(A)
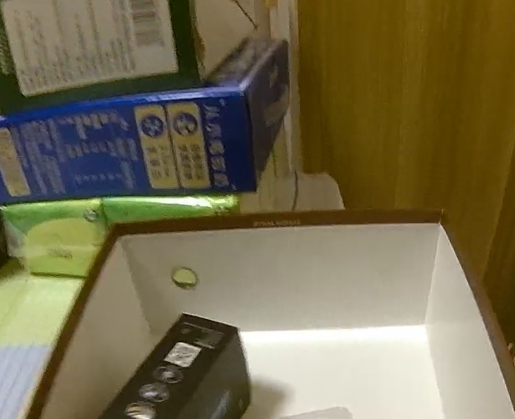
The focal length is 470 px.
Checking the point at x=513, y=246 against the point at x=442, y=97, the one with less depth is the point at x=442, y=97.
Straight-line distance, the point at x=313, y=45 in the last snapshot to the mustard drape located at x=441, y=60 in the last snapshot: 16.1 centimeters.
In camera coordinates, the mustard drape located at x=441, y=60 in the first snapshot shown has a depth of 55.7 centimeters.
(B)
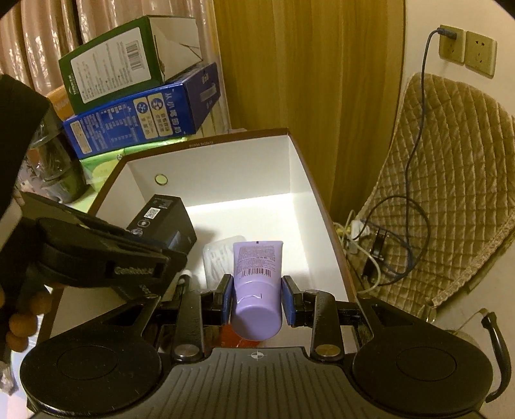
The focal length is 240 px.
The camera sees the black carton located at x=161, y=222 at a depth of 25.4 centimeters.
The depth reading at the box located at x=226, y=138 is 30.7 centimeters.
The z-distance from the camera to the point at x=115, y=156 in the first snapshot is 40.7 centimeters.
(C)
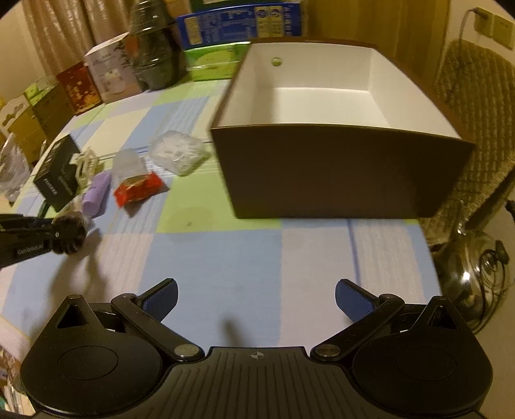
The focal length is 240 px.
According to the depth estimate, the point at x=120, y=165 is 35.6 centimeters from the camera.
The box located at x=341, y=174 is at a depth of 20.1 centimeters.
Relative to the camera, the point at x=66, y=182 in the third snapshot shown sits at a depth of 30.9 centimeters.
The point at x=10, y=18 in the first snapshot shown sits 35.5 centimeters from the camera.
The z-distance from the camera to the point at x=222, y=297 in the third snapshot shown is 21.9 centimeters.
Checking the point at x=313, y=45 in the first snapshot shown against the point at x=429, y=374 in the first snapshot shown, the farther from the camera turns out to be the point at x=313, y=45 in the first snapshot shown.
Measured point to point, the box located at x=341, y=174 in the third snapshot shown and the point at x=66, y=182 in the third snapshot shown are 41.1 centimeters apart.
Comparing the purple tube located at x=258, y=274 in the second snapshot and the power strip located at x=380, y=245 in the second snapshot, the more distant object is the power strip.
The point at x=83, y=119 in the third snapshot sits 52.5 centimeters from the camera.
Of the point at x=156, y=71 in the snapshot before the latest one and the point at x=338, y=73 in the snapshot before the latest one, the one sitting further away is the point at x=338, y=73 in the snapshot before the latest one.
